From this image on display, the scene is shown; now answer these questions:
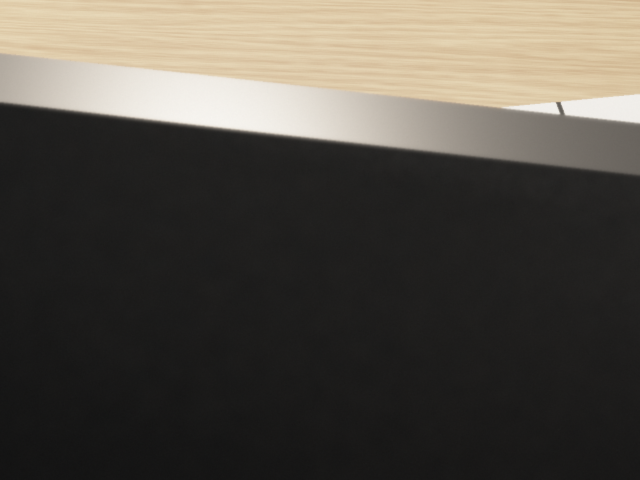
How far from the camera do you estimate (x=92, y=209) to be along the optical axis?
14.8 cm

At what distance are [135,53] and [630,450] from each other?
26.9 centimetres

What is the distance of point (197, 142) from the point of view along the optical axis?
0.134m

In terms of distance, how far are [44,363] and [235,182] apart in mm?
64

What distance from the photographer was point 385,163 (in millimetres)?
131

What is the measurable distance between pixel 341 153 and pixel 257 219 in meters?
0.018

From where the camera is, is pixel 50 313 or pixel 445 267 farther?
pixel 50 313

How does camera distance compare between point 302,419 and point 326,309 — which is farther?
point 302,419

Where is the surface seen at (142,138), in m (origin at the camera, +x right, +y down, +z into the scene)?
(-0.022, -0.013, 0.135)

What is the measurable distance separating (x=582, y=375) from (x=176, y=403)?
7.0 cm

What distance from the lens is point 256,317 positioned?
0.162 metres

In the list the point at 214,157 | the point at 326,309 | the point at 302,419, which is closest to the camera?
the point at 214,157

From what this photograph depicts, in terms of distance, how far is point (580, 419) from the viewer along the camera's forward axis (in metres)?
0.168

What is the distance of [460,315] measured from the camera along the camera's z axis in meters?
0.152

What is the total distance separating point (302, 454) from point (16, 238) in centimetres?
6.7

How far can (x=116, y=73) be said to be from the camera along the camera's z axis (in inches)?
5.39

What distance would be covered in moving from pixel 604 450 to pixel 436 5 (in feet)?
0.863

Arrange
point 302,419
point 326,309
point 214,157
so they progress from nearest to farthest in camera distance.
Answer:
point 214,157 → point 326,309 → point 302,419

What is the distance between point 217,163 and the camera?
0.446 feet

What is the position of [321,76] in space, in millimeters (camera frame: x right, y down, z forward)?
(1, -58, 384)

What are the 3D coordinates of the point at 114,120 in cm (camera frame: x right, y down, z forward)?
(-2.5, -1.5, 13.3)

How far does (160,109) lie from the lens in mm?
133
